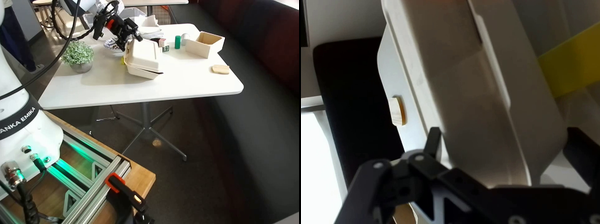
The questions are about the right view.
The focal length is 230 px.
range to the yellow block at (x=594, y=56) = 12.9 centimetres.
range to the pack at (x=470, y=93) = 13.5 centimetres.
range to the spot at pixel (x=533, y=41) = 19.3 centimetres.
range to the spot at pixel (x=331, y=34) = 107.1 centimetres.
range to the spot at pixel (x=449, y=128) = 13.5 centimetres.
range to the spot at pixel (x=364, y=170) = 10.6 centimetres.
